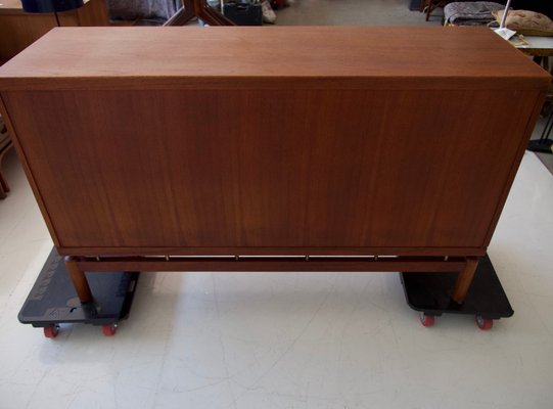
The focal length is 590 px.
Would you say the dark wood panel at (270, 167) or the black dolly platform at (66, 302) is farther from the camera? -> That's the black dolly platform.
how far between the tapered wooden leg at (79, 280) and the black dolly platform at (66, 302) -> Around 12 centimeters.
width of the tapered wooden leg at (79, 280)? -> Around 5 centimeters across.
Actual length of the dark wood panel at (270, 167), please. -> Maybe 144 centimeters.
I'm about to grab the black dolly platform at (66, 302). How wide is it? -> About 38 centimeters.
